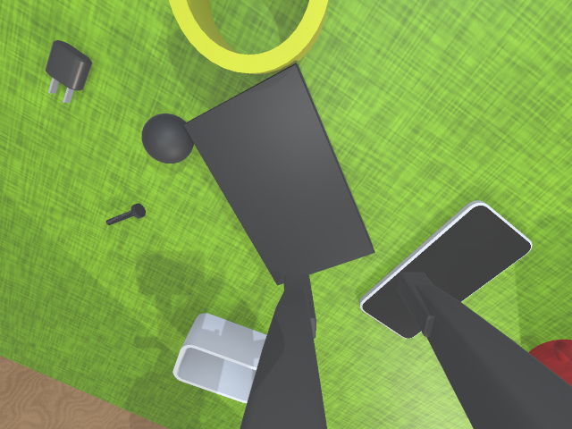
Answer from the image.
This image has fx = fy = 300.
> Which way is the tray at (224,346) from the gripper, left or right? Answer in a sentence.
Compared with the jaws, the tray at (224,346) is off to the left.
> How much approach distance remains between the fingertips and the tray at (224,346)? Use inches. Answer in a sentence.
Looking down the gripper's axis, the fingertips are behind the tray at (224,346) by 5.8 inches.
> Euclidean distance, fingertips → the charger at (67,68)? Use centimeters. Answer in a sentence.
The charger at (67,68) lies roughly 26.8 centimeters from the fingertips.
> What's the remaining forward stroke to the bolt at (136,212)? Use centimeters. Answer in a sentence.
The remaining forward travel before the fingers are even with the bolt at (136,212) is 17.2 centimeters.
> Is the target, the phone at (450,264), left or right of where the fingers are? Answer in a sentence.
Horizontally, the phone at (450,264) is offset from the gripper to the right.
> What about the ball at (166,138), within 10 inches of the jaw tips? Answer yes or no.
yes
